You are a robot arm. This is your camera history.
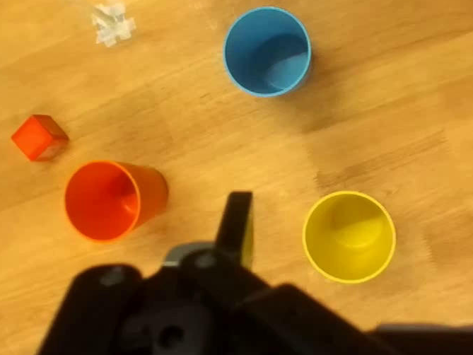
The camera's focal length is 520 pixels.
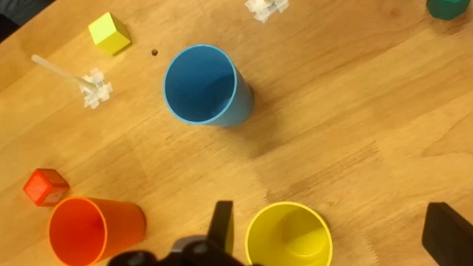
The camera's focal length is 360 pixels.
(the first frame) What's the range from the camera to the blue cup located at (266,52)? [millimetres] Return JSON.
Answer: {"result_mm": 524}
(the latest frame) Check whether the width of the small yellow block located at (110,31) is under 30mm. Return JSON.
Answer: {"result": false}
